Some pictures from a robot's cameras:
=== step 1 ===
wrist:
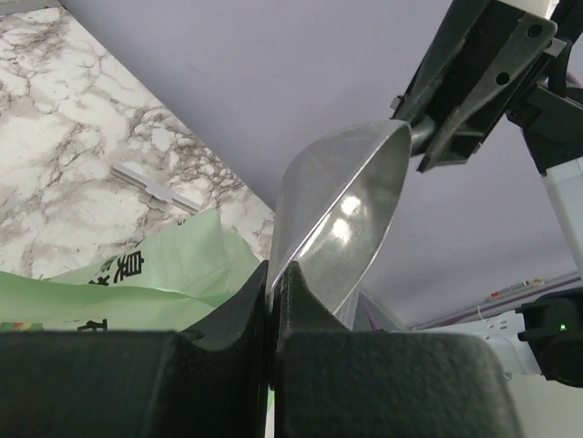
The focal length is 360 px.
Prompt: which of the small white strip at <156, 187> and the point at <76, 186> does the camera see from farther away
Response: the small white strip at <156, 187>

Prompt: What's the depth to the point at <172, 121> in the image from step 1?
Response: 26.3 inches

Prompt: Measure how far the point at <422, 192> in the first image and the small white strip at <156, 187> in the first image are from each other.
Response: 18.9 inches

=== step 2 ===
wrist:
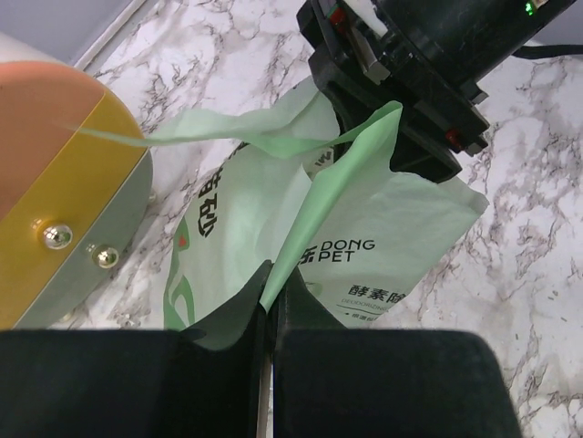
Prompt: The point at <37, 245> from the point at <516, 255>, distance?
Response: 18.8 inches

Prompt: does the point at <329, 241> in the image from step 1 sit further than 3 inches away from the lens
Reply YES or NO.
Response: YES

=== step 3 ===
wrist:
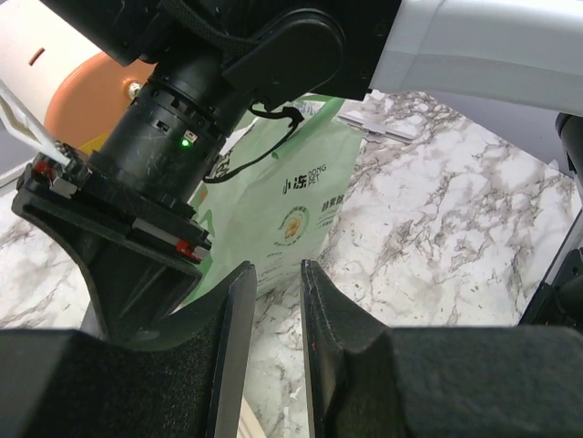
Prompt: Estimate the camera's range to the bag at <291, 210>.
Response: 13.4 inches

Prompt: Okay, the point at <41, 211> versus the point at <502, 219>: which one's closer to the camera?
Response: the point at <41, 211>

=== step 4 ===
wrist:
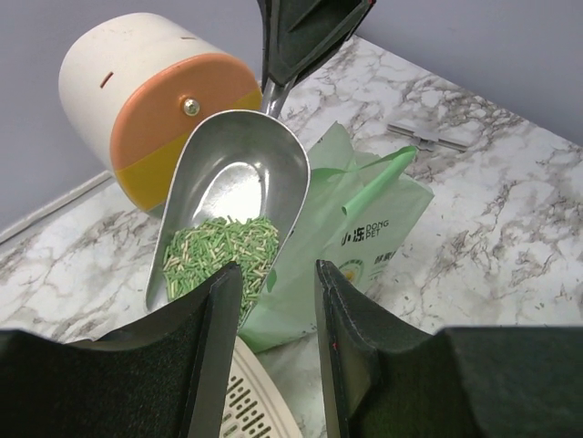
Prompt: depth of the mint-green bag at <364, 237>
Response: 13.0 inches

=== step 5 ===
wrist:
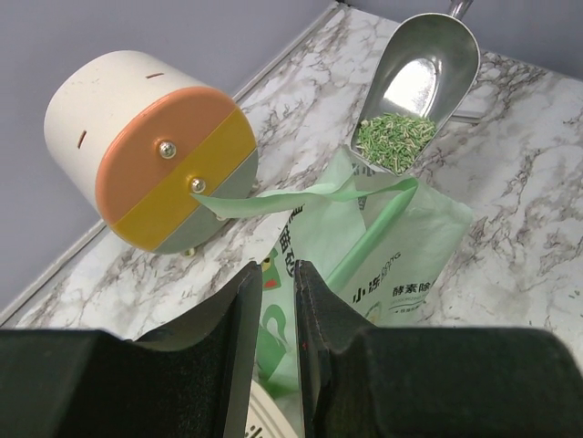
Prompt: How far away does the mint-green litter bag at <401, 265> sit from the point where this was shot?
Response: 12.4 inches

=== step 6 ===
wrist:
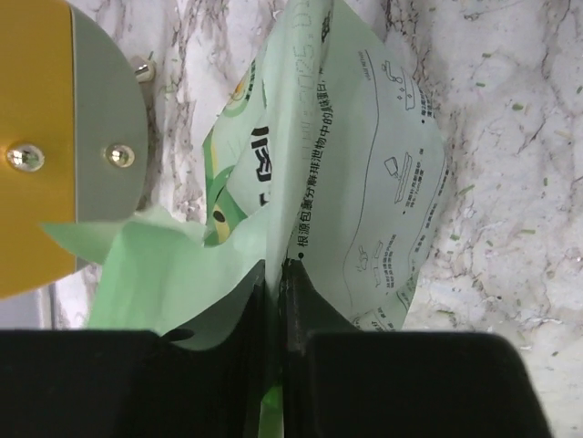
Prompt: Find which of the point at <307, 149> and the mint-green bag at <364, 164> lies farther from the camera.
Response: the mint-green bag at <364, 164>

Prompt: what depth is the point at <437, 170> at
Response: 7.3 inches

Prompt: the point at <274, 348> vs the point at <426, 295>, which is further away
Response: the point at <426, 295>

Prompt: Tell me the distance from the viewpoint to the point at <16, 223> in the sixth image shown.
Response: 10.4 inches

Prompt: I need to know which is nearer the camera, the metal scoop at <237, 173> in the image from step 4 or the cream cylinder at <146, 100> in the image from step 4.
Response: the metal scoop

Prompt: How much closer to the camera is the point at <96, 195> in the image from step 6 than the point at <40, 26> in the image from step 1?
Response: 9.6 inches

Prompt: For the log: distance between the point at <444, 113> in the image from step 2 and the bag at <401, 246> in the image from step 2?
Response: 3.1 inches

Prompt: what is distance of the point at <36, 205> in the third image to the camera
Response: 6.3 inches

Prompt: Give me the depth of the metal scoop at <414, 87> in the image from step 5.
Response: 12.9 inches

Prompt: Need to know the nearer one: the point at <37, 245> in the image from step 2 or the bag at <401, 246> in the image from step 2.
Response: the bag at <401, 246> in the image from step 2

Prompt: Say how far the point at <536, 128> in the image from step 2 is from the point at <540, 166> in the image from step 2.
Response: 2.1 inches

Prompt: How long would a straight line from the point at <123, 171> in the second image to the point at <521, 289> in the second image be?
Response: 17.2 inches

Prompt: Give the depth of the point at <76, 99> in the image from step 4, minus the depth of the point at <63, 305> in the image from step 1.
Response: 10.0 inches

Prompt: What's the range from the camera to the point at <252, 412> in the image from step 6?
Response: 3.5 inches

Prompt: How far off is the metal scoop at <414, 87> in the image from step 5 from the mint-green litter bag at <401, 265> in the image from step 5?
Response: 6.4 inches

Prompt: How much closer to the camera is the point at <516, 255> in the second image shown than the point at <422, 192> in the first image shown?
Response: 10.7 inches

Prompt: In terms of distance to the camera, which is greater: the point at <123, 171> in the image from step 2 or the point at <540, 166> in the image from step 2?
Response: the point at <540, 166> in the image from step 2

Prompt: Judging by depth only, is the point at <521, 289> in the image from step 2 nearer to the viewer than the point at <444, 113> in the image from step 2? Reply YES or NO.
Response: NO

